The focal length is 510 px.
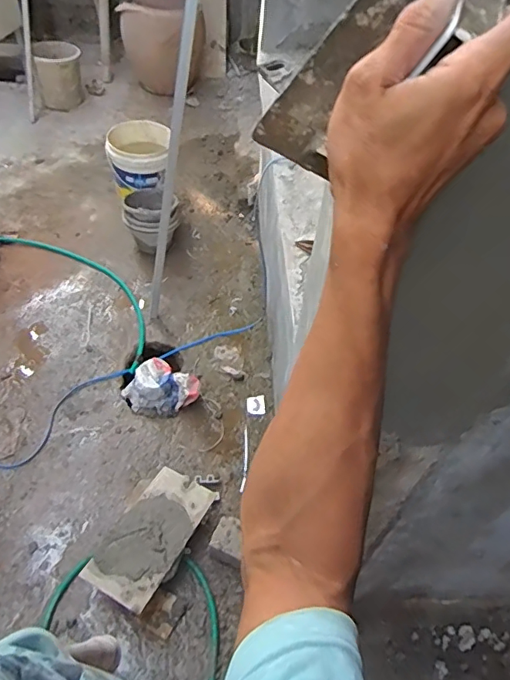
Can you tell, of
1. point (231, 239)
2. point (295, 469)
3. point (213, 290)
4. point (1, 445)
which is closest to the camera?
point (295, 469)

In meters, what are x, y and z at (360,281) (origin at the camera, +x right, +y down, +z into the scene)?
(0.059, -0.033, 0.284)

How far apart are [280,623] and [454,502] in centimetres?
67.0

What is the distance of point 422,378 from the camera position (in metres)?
0.566

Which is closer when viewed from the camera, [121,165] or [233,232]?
[121,165]

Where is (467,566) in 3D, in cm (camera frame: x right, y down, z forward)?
(46.6, 49.7, 111.4)

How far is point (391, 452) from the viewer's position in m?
0.704

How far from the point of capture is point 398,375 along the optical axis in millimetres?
554

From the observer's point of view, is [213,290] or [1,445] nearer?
[1,445]

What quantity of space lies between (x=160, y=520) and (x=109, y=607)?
26.0 cm

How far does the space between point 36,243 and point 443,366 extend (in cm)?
229.5

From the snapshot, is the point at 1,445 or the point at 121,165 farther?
the point at 121,165

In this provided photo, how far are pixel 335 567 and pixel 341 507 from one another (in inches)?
1.51

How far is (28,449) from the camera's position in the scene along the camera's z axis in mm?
1696

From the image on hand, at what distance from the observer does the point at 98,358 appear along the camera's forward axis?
200.2 centimetres

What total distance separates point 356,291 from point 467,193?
0.580 ft

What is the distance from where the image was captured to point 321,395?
1.001 feet

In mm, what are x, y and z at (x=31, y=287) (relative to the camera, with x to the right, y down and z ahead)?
(-984, -233, 2238)

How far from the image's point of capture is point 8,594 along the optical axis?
1.401m

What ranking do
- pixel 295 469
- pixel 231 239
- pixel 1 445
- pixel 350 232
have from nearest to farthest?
pixel 350 232, pixel 295 469, pixel 1 445, pixel 231 239

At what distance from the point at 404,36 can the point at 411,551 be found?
0.990 metres

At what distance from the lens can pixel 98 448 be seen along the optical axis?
5.679 ft

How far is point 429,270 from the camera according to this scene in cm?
44.6
